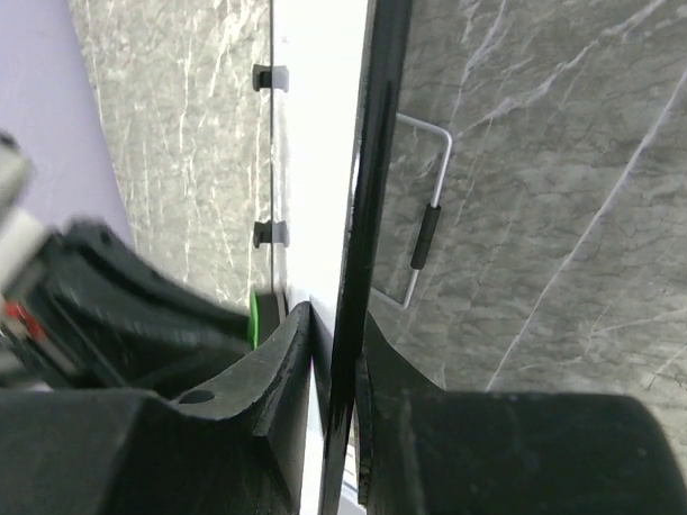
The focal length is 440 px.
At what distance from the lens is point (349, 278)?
0.093 m

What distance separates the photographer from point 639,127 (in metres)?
0.218

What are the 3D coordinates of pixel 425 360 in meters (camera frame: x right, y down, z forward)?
(0.069, 0.087, 0.371)

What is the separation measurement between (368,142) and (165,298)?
0.189m

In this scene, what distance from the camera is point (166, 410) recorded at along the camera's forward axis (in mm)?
40

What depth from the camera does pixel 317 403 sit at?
123 millimetres

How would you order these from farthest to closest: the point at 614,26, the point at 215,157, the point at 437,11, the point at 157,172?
the point at 157,172
the point at 215,157
the point at 437,11
the point at 614,26

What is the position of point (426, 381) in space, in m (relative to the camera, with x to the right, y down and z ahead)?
(0.015, 0.023, 0.081)

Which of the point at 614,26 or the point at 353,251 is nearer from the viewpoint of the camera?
the point at 353,251

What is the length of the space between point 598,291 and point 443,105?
0.150 m

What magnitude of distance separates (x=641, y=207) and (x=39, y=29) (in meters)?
0.750

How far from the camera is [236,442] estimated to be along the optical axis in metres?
0.052

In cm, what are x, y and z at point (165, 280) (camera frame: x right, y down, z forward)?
(-9.8, 1.3, 24.4)

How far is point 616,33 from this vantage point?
0.211 meters

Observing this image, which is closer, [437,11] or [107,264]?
[107,264]

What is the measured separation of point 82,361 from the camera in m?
0.212

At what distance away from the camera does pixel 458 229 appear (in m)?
0.308

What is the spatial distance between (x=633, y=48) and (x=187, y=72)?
410 mm

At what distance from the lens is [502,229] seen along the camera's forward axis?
286mm

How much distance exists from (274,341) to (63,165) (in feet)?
2.306

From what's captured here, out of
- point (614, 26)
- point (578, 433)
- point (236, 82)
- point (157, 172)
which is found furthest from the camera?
point (157, 172)

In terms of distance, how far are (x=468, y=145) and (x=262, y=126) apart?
0.209 m
